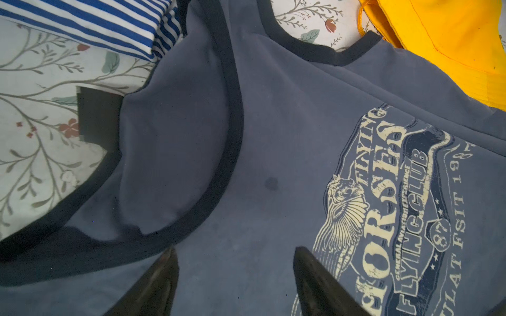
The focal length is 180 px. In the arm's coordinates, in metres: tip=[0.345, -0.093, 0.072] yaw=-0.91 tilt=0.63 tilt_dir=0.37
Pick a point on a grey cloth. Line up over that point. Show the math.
Grey cloth: at (354, 181)
Where the gripper would land: (222, 228)
Error right in the picture ~ 0.142 m
Error up in the picture ~ 0.038 m
Picture right, in the arm's axes = (cos(yaw), sin(yaw)) = (cos(-0.91), sin(-0.91)) = (0.614, -0.790)
Picture up, in the arm's axes = (-sin(yaw), cos(yaw)) = (0.790, 0.614)
Move = error right * picture right + error up * picture up = 0.142 * (0.614, -0.790) + 0.038 * (0.790, 0.614) = (0.117, -0.089) m
Target = tip + move = (0.345, -0.093) + (0.117, -0.089) = (0.462, -0.182) m
Distance to move = sqrt(0.117**2 + (-0.089)**2) = 0.147 m
Already lined up (within 0.02 m)? 0.147 >= 0.02, so no
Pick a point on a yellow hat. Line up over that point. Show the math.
Yellow hat: at (448, 31)
Where the gripper would land: (222, 228)
Error right in the picture ~ 0.280 m
Error up in the picture ~ 0.210 m
Picture right, in the arm's axes = (cos(yaw), sin(yaw)) = (cos(-0.91), sin(-0.91)) = (0.614, -0.790)
Picture up, in the arm's axes = (-sin(yaw), cos(yaw)) = (0.790, 0.614)
Move = error right * picture right + error up * picture up = 0.280 * (0.614, -0.790) + 0.210 * (0.790, 0.614) = (0.338, -0.092) m
Target = tip + move = (0.345, -0.093) + (0.338, -0.092) = (0.683, -0.185) m
Distance to move = sqrt(0.338**2 + (-0.092)**2) = 0.350 m
Already lined up (within 0.02 m)? 0.350 >= 0.02, so no
